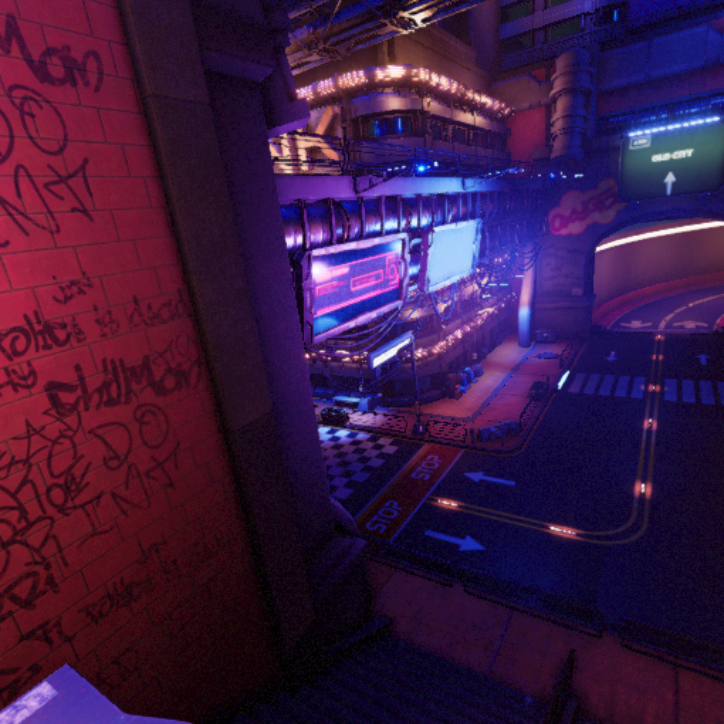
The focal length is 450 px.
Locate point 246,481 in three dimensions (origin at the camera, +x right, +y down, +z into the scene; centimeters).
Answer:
(-255, 266, 991)

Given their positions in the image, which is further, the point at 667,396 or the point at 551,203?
the point at 551,203

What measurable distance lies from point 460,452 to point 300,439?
17668mm

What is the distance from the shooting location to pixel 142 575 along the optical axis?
8.30m

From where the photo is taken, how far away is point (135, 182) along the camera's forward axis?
7.91 m

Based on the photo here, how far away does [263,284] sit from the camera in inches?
459

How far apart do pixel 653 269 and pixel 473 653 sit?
64404mm

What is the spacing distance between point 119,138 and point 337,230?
31.0ft

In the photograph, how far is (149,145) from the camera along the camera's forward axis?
26.6ft

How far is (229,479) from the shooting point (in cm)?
992

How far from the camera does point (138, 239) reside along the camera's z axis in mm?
7993

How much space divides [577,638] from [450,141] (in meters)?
33.6

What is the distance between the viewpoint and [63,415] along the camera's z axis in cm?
708

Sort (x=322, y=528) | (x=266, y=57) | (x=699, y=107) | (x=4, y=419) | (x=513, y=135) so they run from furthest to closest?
(x=513, y=135) → (x=699, y=107) → (x=322, y=528) → (x=266, y=57) → (x=4, y=419)

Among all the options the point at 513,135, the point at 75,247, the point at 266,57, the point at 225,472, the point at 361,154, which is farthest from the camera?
the point at 513,135

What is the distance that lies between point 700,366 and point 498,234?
2022 cm

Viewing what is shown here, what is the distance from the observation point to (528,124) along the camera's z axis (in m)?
46.2

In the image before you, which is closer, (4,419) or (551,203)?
(4,419)

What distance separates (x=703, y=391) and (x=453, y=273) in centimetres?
2203

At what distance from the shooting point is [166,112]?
8000 millimetres

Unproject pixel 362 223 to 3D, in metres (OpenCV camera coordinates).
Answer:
(0.03, -5.26, 17.60)

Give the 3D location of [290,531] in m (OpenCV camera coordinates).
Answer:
(-1.79, 4.27, 11.23)

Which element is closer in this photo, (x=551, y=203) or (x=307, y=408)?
(x=307, y=408)
